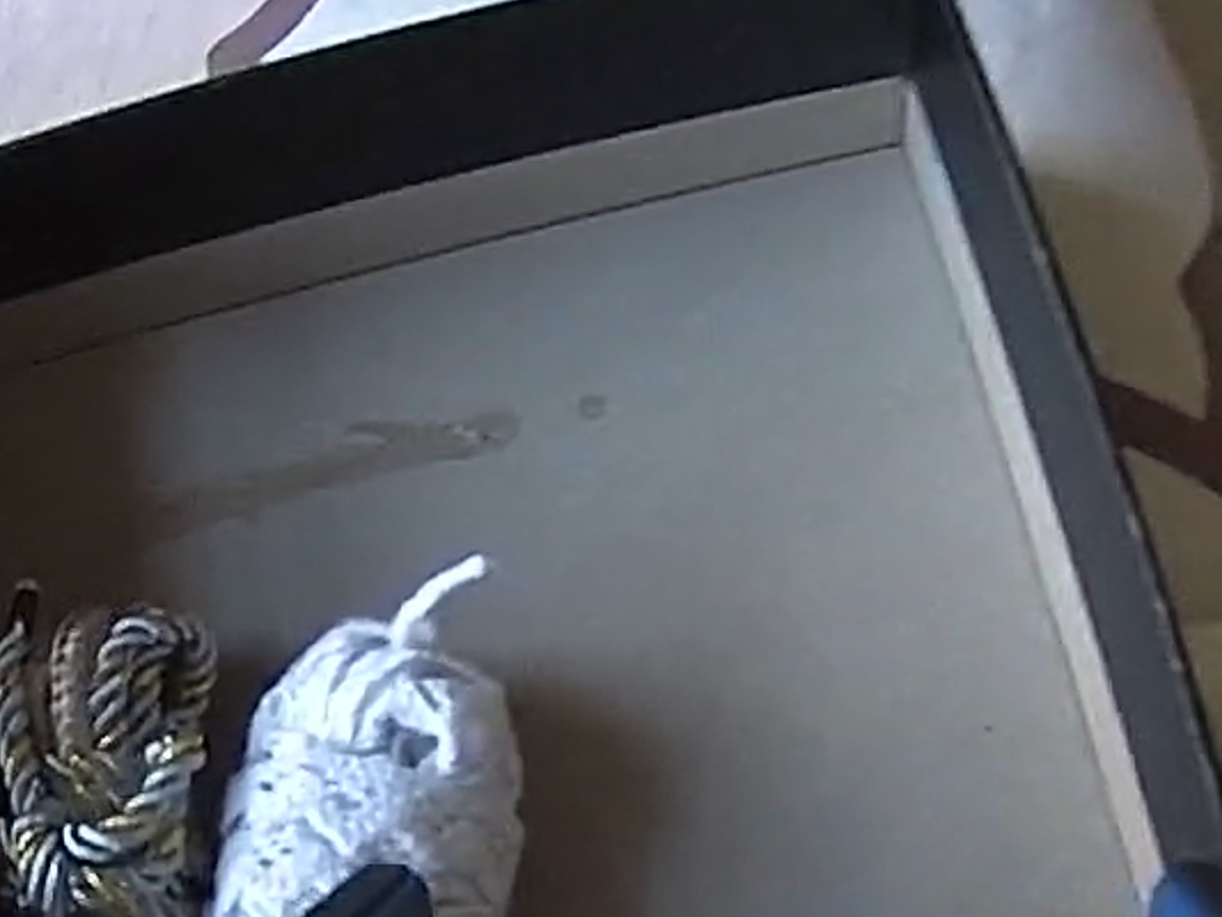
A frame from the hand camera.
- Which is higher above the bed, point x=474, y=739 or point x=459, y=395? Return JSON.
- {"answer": "point x=474, y=739"}
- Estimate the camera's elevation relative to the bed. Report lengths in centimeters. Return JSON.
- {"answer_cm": 28.7}
